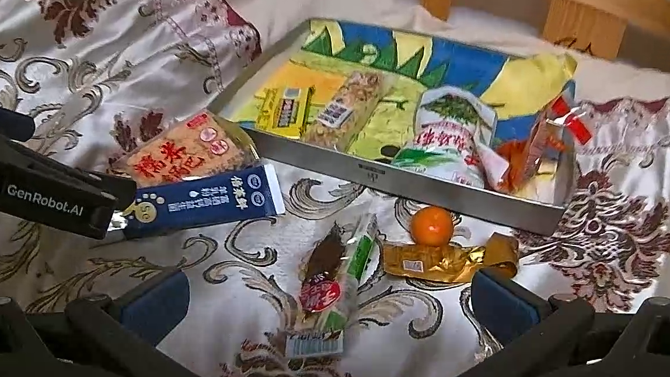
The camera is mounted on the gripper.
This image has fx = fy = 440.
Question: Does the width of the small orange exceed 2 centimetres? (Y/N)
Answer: Y.

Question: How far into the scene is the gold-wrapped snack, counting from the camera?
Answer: 29.6 centimetres.

